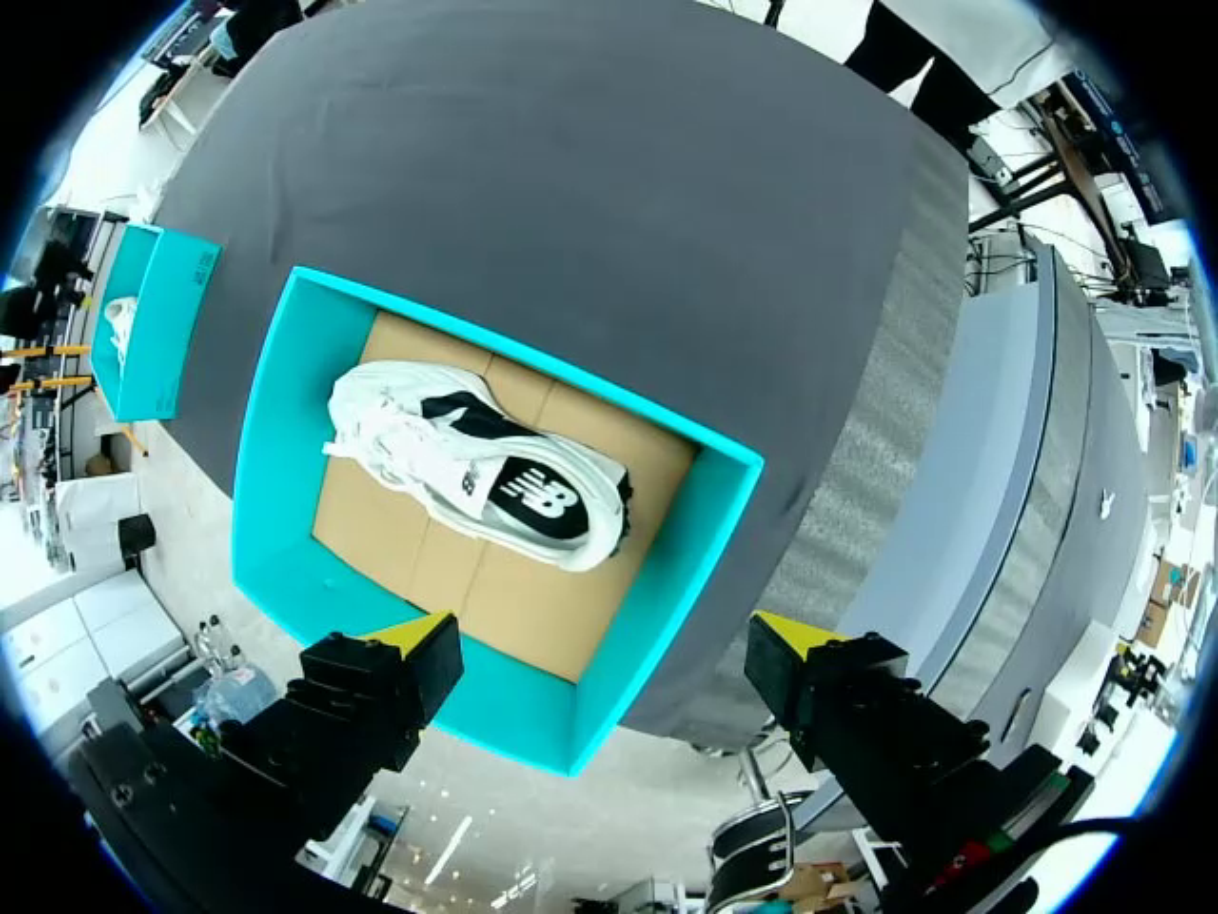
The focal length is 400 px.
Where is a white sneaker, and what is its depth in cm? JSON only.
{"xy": [425, 427], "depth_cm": 26.7}
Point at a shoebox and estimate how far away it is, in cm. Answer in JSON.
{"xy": [335, 553], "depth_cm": 38.3}
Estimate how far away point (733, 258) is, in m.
0.34
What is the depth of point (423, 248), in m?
0.34
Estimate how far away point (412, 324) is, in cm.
35.0
